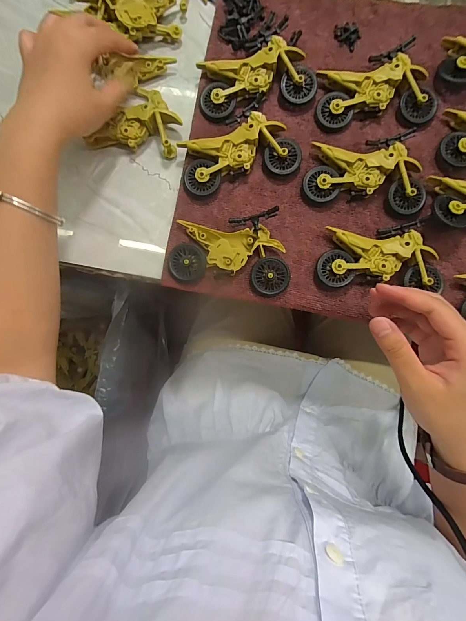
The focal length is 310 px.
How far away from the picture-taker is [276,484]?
26.2cm

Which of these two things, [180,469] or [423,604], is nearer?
[423,604]

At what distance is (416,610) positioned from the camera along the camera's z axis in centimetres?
16.8

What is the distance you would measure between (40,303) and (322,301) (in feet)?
0.839

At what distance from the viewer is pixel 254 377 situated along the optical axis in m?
0.430

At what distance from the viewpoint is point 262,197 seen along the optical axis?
315 mm

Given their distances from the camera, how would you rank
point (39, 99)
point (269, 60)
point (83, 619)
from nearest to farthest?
point (83, 619) < point (39, 99) < point (269, 60)

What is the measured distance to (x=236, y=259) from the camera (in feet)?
1.000

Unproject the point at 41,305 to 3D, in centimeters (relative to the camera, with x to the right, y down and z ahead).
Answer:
(-16.2, -0.5, 25.8)

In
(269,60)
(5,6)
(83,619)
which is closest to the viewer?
(83,619)

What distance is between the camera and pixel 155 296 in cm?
51.6

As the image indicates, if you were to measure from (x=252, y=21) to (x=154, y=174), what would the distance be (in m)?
0.188

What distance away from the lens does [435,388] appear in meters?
0.216

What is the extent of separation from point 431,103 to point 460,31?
0.087 m

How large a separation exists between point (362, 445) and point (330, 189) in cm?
30.1

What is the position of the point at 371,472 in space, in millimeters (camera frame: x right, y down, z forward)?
(163, 190, 360)

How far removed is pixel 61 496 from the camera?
0.560ft

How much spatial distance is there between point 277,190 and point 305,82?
0.357 feet

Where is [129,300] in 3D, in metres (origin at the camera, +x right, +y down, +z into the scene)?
(-0.143, -0.014, 0.424)

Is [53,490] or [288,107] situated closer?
[53,490]

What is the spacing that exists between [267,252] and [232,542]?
23.4 cm

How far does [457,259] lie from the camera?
0.307 meters
